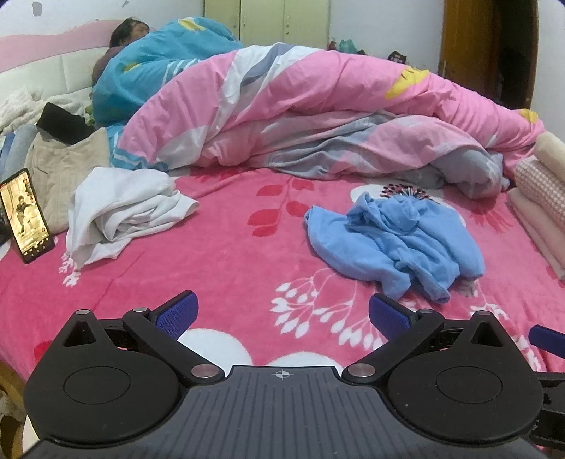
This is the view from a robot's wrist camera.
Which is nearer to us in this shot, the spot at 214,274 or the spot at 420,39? spot at 214,274
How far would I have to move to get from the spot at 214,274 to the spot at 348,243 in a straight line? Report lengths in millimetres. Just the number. 167
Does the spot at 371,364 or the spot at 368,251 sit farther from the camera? spot at 368,251
